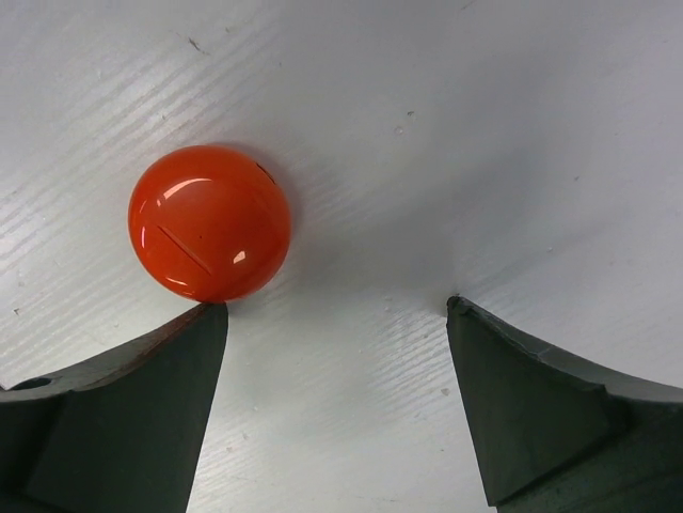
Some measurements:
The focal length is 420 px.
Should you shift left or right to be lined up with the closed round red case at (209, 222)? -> Left!
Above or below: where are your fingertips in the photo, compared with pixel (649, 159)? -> Below
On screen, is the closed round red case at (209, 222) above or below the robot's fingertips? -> Above
